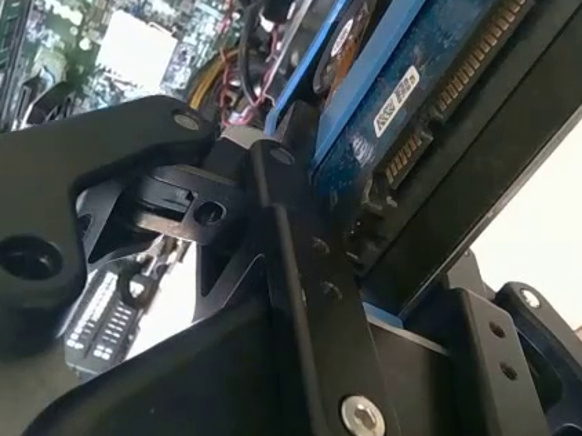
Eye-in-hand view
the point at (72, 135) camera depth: 9.0 centimetres.
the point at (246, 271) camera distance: 9.6 centimetres.
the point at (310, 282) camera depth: 8.2 centimetres.
